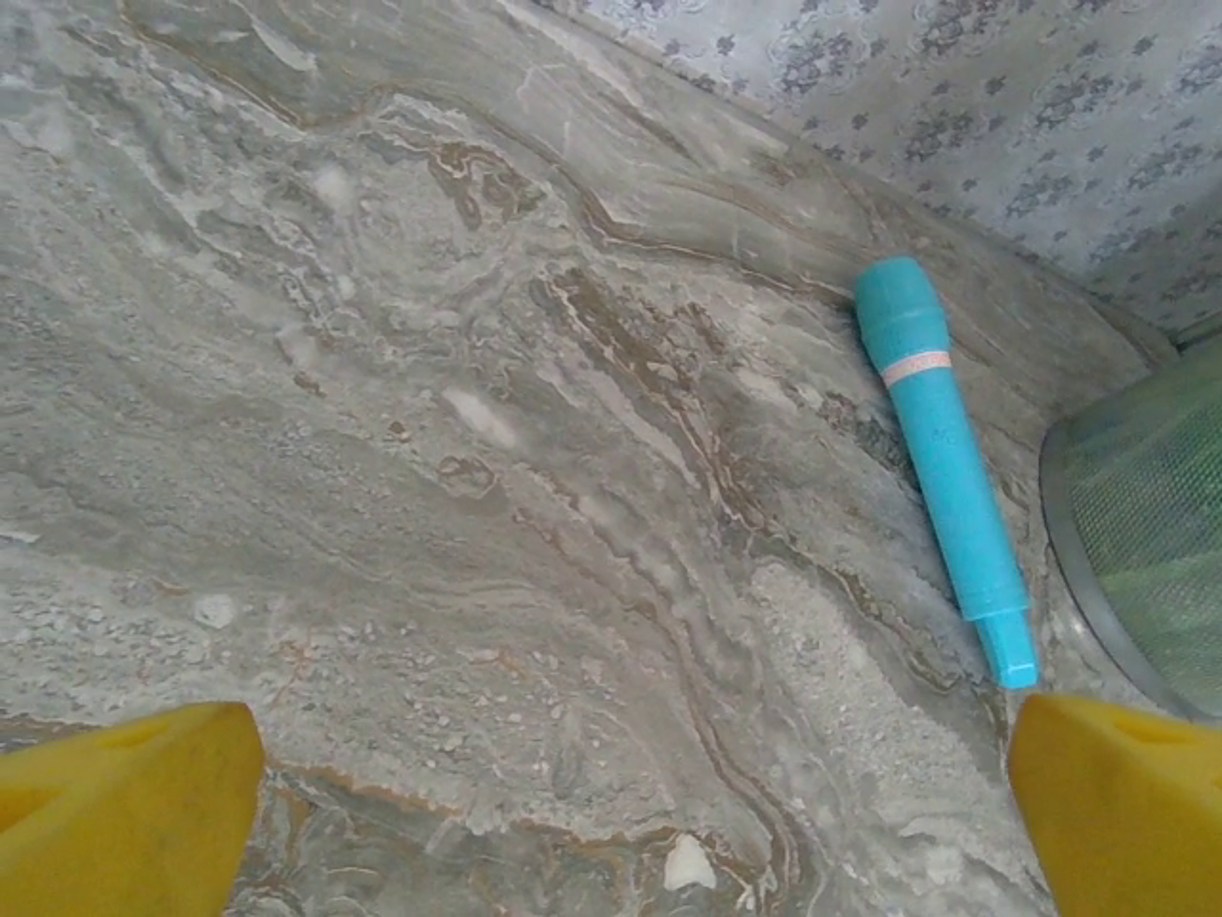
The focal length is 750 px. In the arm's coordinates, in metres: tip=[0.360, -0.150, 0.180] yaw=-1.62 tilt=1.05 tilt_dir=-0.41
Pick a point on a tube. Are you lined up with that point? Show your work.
Tube: at (946, 459)
Spot straight below the gripper: (341, 811)
Offset right in the image: about 0.276 m
Offset up in the image: about 0.177 m
Image right, in the arm's axes = (cos(yaw), sin(yaw)) = (cos(-1.62), sin(-1.62)) = (-0.049, -0.999)
Image up, in the arm's axes = (-sin(yaw), cos(yaw)) = (0.999, -0.049)
Move = offset right * image right + offset up * image up = 0.276 * (-0.049, -0.999) + 0.177 * (0.999, -0.049) = (0.163, -0.284) m
Goal = tip + move = (0.360, -0.150) + (0.163, -0.284) = (0.523, -0.434) m
Distance to move = sqrt(0.163^2 + (-0.284)^2) = 0.327 m
Lined up (within 0.02 m)? 0.327 >= 0.02, so no
